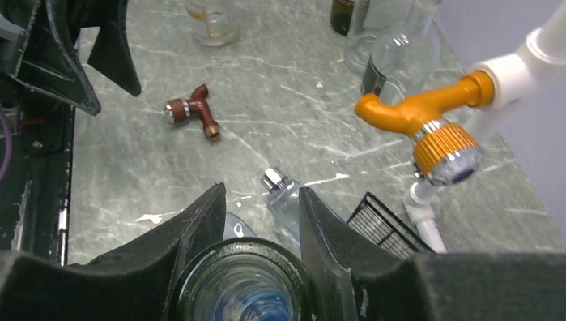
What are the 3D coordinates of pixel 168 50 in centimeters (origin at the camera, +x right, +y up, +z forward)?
(-22.1, 21.2, 66.5)

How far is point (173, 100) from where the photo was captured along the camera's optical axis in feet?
1.89

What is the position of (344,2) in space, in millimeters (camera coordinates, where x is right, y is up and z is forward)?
(108, 279, 614)

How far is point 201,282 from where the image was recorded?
0.284ft

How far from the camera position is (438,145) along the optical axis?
0.742ft

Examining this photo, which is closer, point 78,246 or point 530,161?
point 78,246

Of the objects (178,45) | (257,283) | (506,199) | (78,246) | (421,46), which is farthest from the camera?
(178,45)

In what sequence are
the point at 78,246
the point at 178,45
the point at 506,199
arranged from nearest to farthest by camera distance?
the point at 78,246 < the point at 506,199 < the point at 178,45

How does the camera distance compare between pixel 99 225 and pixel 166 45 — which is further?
pixel 166 45

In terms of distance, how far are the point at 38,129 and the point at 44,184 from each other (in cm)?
10.2

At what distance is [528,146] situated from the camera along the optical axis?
547mm

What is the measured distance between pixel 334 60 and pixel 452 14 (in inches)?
9.42

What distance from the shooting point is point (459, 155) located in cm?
21.9

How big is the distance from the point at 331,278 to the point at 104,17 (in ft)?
1.51

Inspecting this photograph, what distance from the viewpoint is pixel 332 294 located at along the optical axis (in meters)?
0.06

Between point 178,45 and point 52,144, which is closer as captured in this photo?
point 52,144

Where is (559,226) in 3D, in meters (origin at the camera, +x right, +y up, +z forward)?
(0.403, -0.096, 0.520)

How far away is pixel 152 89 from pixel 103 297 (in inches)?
24.88

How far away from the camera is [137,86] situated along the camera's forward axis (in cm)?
44.4

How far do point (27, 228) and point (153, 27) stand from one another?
1.398 ft

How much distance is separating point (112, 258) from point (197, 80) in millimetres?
596

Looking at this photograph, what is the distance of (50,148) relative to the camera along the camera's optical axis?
56.1 cm

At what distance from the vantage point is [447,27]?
0.68 metres
